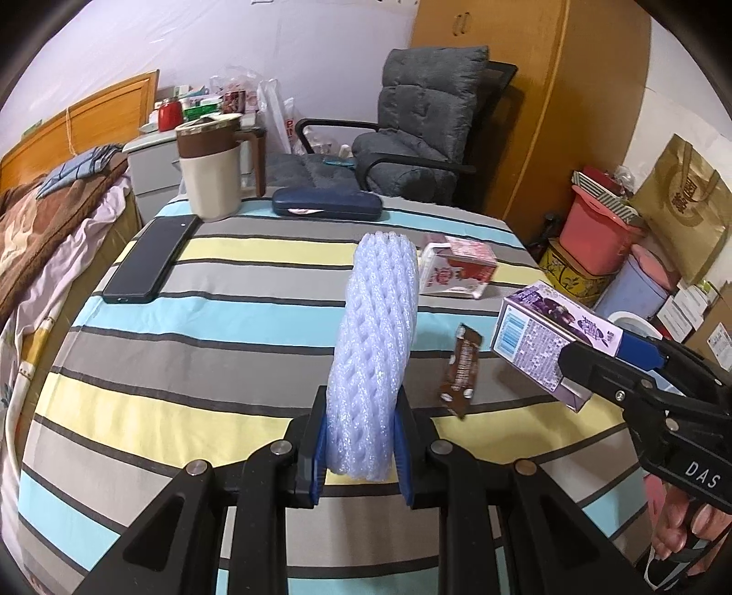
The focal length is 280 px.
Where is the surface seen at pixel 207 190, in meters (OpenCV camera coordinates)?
(-0.194, -0.162, 0.285)

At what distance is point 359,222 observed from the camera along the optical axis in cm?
35.6

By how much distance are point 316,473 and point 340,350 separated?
0.158 feet

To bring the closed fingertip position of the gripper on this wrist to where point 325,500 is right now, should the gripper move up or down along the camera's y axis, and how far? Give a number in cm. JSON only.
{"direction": "down", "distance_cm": 6.9}

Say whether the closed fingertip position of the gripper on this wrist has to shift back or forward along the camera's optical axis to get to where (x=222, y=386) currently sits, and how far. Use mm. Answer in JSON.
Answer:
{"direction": "forward", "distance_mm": 45}

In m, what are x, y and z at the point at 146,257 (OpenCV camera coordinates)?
(-0.244, -0.071, 0.243)

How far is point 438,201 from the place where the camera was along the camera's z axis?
57.5 cm

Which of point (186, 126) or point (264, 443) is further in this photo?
point (186, 126)

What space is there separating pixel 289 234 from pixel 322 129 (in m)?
0.967

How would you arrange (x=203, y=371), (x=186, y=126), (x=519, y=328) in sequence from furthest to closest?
(x=186, y=126) > (x=203, y=371) > (x=519, y=328)

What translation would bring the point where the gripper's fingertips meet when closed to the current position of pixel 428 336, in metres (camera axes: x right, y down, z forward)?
(0.057, -0.021, 0.107)

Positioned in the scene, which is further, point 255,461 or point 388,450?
point 388,450

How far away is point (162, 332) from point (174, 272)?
0.084 m

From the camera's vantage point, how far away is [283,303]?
238 millimetres

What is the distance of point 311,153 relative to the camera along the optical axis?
790 millimetres

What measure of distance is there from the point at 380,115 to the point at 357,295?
82.2 cm

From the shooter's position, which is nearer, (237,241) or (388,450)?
(388,450)

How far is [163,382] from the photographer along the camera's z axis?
0.165 metres

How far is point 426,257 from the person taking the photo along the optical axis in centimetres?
24.7

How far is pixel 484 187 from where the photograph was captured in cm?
65.7

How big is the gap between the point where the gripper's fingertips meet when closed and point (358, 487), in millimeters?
66

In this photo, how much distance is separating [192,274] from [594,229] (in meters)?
0.911

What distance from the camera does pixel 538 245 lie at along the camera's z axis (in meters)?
0.738

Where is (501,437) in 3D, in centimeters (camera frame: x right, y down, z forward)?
(10.3, 8.7, 17.8)

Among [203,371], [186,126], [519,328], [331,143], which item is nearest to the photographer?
[519,328]

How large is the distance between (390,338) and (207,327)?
169mm

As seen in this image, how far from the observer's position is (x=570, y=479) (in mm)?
152
